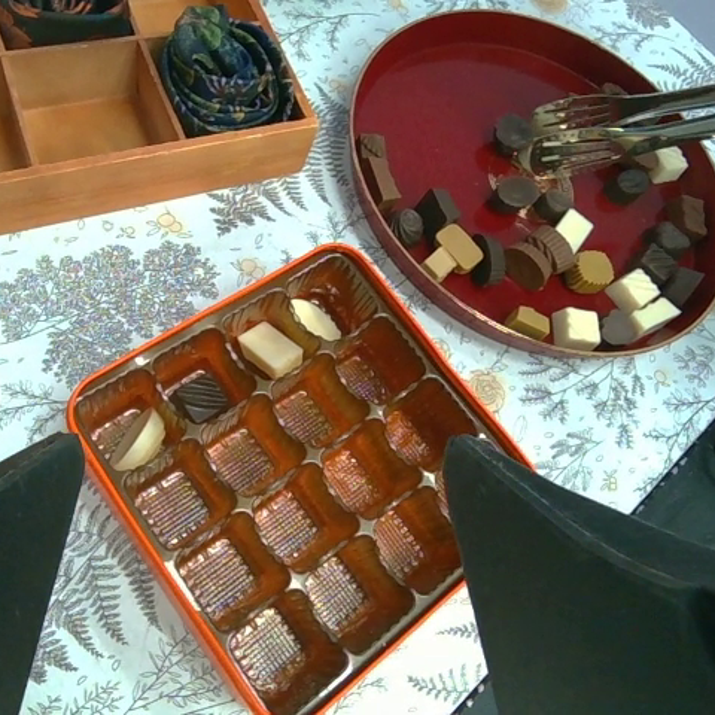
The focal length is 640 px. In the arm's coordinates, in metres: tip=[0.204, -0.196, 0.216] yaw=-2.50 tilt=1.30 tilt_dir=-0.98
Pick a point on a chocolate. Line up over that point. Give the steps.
Chocolate: pixel (201, 401)
Going straight down, the gripper lands at: (193, 555)
Offset right in the picture ~ 0.000 m
Offset up in the picture ~ 0.080 m
Picture right, in the arm's axes = (cos(yaw), sin(yaw)) = (cos(-2.50), sin(-2.50)) = (-0.801, -0.598)
Picture up, in the arm's axes = (-sin(yaw), cos(yaw)) = (0.598, -0.801)
Move = offset right * picture right + offset up * picture up = 0.000 * (-0.801, -0.598) + 0.080 * (0.598, -0.801) = (0.048, -0.064) m
Goal = tip + move = (0.204, -0.196) + (0.048, -0.064) = (0.252, -0.260) m
Length of the move = sqrt(0.048**2 + (-0.064)**2) = 0.080 m
Lined up already (within 0.02 m)? 0.080 >= 0.02, so no
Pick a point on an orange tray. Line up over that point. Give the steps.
Orange tray: pixel (280, 510)
Going straight down, the gripper lands at: (193, 555)
Offset right in the picture ~ 0.046 m
Offset up in the picture ~ 0.026 m
Picture right, in the arm's axes = (cos(yaw), sin(yaw)) = (cos(-2.50), sin(-2.50)) = (-0.801, -0.598)
Picture up, in the arm's axes = (-sin(yaw), cos(yaw)) = (0.598, -0.801)
Move = offset right * picture right + offset up * picture up = 0.046 * (-0.801, -0.598) + 0.026 * (0.598, -0.801) = (-0.021, -0.048) m
Goal = tip + move = (0.204, -0.196) + (-0.021, -0.048) = (0.183, -0.244) m
Length of the move = sqrt((-0.021)**2 + (-0.048)**2) = 0.052 m
Lined up already (within 0.02 m)? 0.052 >= 0.02, so no
